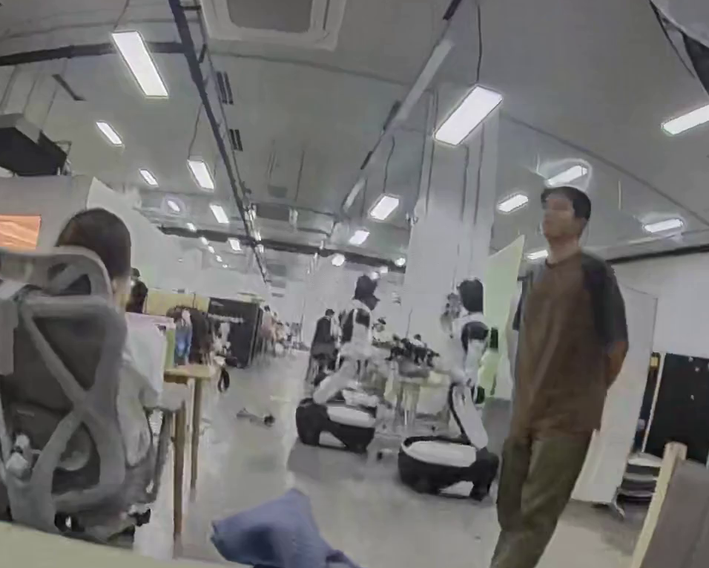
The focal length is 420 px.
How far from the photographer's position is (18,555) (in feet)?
1.562

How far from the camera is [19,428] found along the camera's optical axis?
78.8 centimetres

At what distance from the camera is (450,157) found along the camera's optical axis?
6.227 meters

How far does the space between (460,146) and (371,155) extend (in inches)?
57.15

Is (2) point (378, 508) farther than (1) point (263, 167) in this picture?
No

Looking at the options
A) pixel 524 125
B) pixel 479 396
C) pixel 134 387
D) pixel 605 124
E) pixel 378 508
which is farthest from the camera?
pixel 524 125

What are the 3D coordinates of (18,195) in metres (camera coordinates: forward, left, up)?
(5.439, 5.325, 1.816)

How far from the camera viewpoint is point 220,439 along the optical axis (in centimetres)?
309.5

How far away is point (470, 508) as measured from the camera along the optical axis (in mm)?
2523

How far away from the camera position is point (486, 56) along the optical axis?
16.704 ft

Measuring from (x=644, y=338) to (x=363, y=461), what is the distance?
2538 mm

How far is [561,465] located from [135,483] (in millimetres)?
1287

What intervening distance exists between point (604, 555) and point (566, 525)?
0.497 metres

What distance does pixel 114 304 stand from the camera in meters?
0.799

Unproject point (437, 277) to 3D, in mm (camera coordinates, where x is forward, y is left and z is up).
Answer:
(5938, -1170, 119)

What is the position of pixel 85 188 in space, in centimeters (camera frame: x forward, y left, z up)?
(562.7, 401.8, 170.6)

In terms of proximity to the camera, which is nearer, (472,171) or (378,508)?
(378,508)

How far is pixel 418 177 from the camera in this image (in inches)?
274.34

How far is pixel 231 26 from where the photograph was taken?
9.550ft

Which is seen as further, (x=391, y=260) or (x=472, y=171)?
(x=391, y=260)

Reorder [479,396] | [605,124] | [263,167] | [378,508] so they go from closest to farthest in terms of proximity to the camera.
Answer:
[378,508] → [479,396] → [605,124] → [263,167]

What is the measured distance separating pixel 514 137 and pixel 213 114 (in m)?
4.643

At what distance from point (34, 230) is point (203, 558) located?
6.366 m
